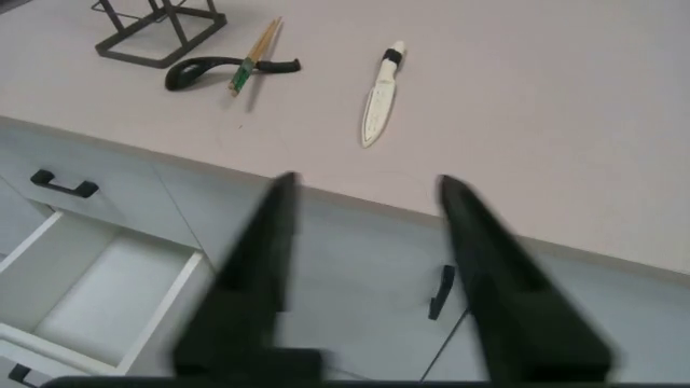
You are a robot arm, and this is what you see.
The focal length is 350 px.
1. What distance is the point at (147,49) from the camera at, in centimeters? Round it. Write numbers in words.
forty-eight centimetres
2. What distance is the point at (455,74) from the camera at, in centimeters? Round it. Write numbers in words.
forty-six centimetres
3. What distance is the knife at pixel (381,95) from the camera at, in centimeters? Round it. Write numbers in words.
forty-one centimetres
